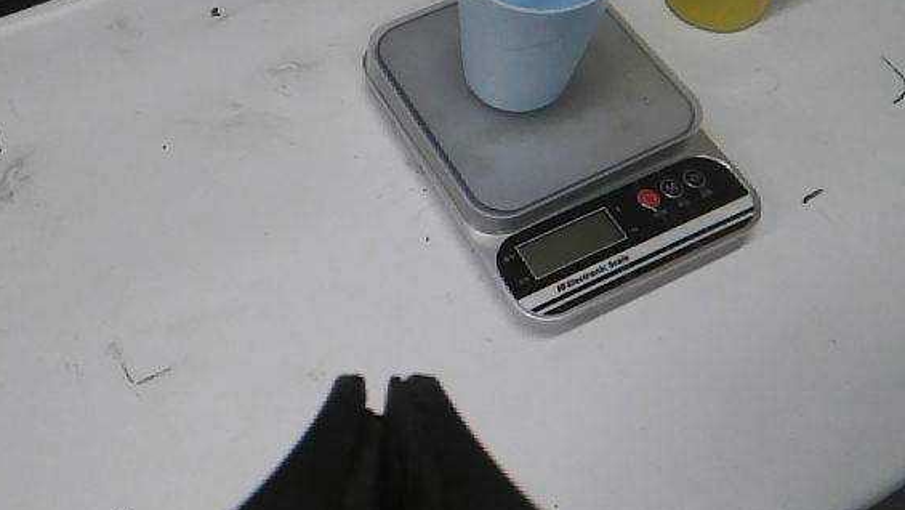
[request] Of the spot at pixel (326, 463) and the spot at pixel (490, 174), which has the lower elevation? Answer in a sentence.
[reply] It's the spot at pixel (490, 174).
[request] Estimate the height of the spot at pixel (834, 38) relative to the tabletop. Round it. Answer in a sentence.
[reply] It's 0 centimeters up.
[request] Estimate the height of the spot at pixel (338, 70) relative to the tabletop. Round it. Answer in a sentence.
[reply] It's 0 centimeters up.
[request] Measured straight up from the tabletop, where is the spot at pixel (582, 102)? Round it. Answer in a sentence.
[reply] It's 4 centimeters up.
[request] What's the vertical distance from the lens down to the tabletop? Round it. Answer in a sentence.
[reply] The camera is at 36 centimeters.
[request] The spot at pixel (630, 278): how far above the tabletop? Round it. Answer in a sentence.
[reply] Its height is 2 centimeters.
